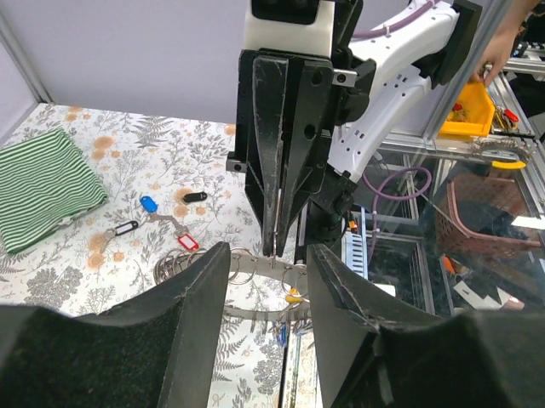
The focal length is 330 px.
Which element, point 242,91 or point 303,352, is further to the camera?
point 303,352

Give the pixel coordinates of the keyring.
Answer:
(247, 274)

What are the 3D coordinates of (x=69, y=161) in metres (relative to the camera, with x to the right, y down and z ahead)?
(-0.446, -0.101, 0.712)

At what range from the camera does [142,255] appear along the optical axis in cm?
59.9

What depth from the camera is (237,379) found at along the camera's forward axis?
0.483m

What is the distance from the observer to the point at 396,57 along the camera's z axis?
1.265ft

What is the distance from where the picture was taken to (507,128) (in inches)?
34.26

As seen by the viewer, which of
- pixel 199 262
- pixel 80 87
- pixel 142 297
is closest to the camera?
pixel 142 297

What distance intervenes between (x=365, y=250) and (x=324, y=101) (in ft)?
1.531

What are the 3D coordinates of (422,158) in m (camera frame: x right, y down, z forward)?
(0.362, -0.122, 0.806)

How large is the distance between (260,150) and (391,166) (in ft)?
2.098

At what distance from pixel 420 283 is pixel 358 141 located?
0.923 feet

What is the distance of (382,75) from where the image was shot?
1.245 feet

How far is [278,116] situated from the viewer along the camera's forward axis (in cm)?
20.8

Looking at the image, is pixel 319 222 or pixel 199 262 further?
pixel 319 222

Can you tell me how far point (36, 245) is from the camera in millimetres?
602

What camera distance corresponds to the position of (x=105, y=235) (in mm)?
622

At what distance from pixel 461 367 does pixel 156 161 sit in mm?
769
